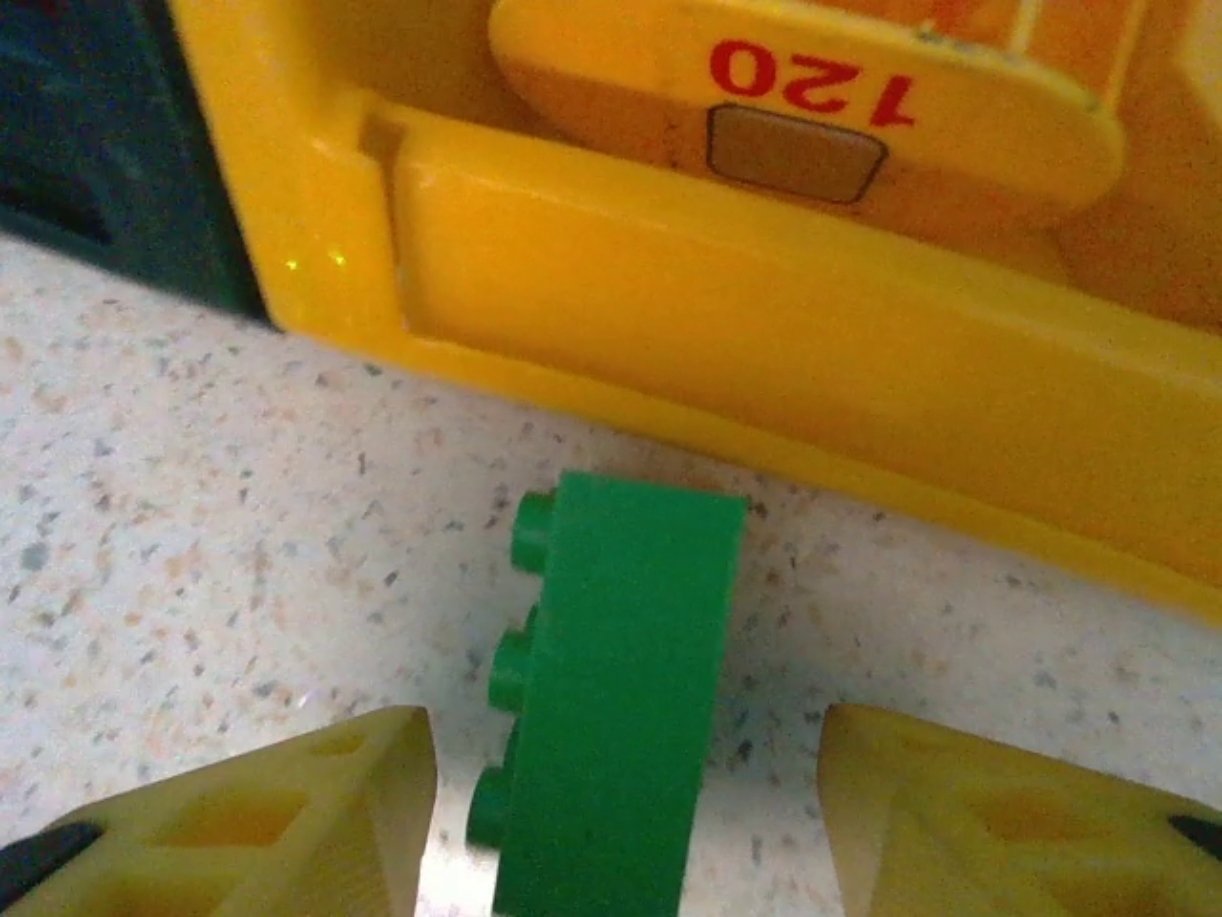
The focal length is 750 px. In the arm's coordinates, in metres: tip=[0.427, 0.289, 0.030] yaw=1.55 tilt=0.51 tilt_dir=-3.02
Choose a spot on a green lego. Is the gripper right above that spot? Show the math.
Green lego: at (608, 673)
Spot straight below the gripper: (625, 743)
Offset right in the picture ≈ 0.000 m
Offset up in the picture ≈ 0.013 m
Picture right, in the arm's axes = (cos(yaw), sin(yaw)) = (cos(1.55), sin(1.55)) = (0.021, 1.000)
Picture up, in the arm's axes = (-sin(yaw), cos(yaw)) = (-1.000, 0.021)
Move = offset right × picture right + offset up × picture up = 0.000 × (0.021, 1.000) + 0.013 × (-1.000, 0.021) = (-0.013, 0.000) m
New position = tip + move = (0.427, 0.289) + (-0.013, 0.000) = (0.414, 0.289) m
Distance to move = √((-0.013)² + 0.000²) = 0.013 m
Lined up (within 0.02 m)? 0.013 < 0.02, so yes
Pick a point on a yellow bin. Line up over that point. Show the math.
Yellow bin: at (875, 249)
Spot straight below the gripper: (625, 743)
Offset right in the picture ≈ 0.023 m
Offset up in the picture ≈ 0.049 m
Picture right, in the arm's axes = (cos(yaw), sin(yaw)) = (cos(1.55), sin(1.55)) = (0.021, 1.000)
Picture up, in the arm's axes = (-sin(yaw), cos(yaw)) = (-1.000, 0.021)
Move = offset right × picture right + offset up × picture up = 0.023 × (0.021, 1.000) + 0.049 × (-1.000, 0.021) = (-0.049, 0.024) m
New position = tip + move = (0.427, 0.289) + (-0.049, 0.024) = (0.378, 0.313) m
Distance to move = √((-0.049)² + 0.024²) = 0.055 m
Lined up already (within 0.02 m)? 0.055 ≥ 0.02, so no
